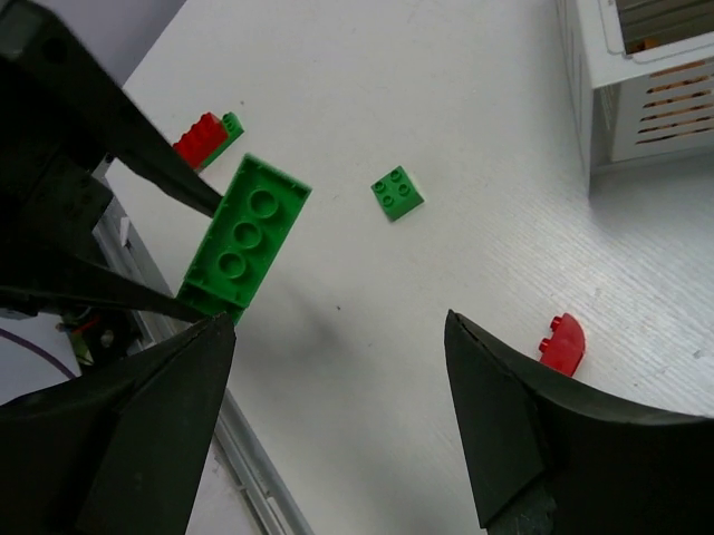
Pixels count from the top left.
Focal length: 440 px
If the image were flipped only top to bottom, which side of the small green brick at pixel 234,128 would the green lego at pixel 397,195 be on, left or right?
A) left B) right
B)

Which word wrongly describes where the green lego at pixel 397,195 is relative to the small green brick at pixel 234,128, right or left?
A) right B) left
B)

